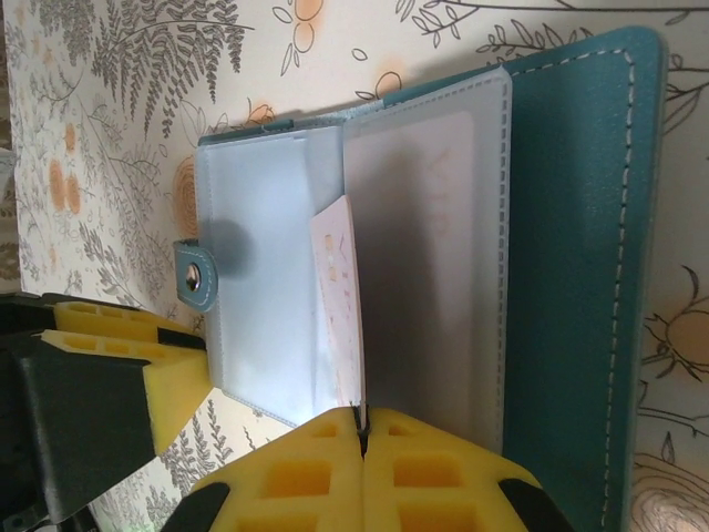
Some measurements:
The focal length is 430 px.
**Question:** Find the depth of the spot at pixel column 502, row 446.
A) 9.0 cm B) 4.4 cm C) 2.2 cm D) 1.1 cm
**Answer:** A

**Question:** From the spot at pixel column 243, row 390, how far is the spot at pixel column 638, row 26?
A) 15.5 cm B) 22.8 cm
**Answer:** A

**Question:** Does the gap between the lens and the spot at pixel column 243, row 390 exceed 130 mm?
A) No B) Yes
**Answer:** B

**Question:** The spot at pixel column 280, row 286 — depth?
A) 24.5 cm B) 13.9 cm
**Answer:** B

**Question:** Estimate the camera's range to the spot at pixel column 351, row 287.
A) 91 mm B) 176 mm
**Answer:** A

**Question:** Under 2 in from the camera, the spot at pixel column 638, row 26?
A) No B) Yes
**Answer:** A

